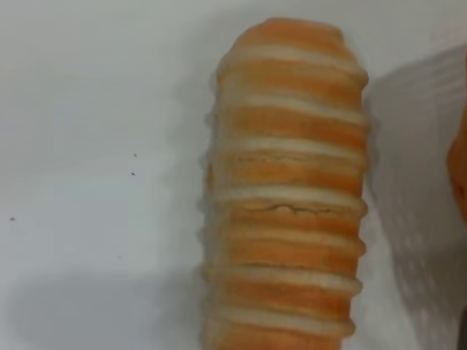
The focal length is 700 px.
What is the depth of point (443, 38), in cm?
33.3
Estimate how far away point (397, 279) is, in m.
0.306
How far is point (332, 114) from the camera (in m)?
0.279
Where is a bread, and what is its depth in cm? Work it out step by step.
Pixel: (287, 156)
Edges: (210, 201), (366, 207)
Size in pixels = √((366 − 210)² + (207 − 201)²) = 156 px
True size ≈ 6.1 cm
Depth = focal length × true size / size in pixels = 700 × 6.1 / 156 = 27.4 cm
